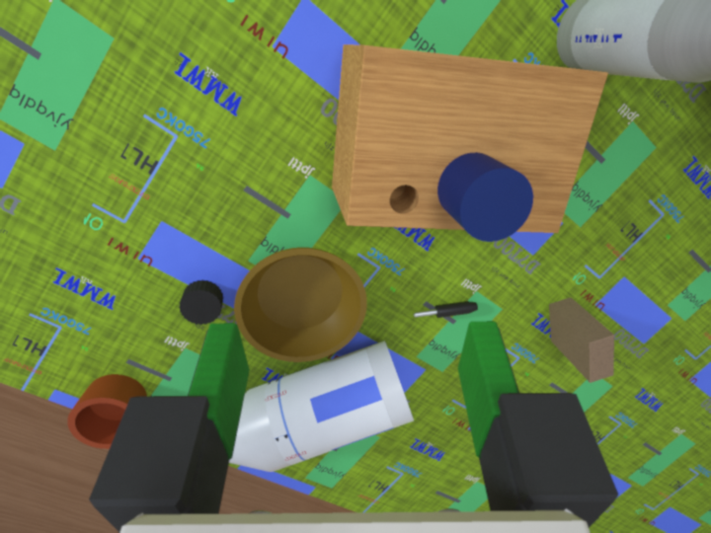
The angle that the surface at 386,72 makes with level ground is 0 degrees.
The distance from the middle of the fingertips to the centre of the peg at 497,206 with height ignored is 7.9 cm.
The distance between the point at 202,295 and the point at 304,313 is 7.1 cm.
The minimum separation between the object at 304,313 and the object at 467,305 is 4.8 cm.
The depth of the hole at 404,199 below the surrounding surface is 2.5 cm.
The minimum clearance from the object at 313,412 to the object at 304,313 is 1.0 cm.
